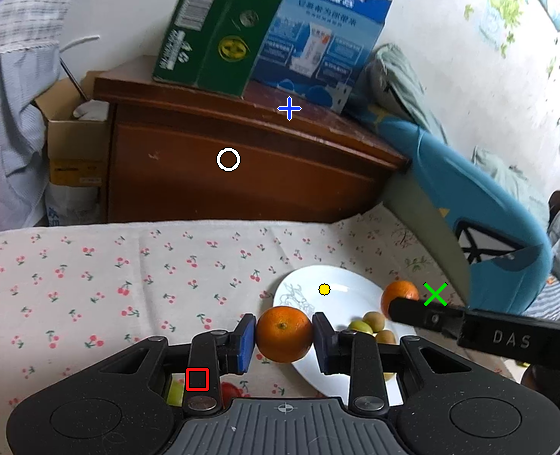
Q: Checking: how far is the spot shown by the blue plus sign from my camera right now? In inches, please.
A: 15.5 inches
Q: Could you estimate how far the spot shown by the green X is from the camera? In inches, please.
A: 14.6 inches
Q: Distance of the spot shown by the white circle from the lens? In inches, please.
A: 15.0 inches
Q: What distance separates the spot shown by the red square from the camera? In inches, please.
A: 2.7 inches
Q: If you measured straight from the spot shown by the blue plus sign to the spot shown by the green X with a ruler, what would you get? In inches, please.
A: 13.7 inches
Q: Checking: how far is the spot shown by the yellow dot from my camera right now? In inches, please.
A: 14.2 inches
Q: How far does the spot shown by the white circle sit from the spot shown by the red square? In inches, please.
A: 13.5 inches
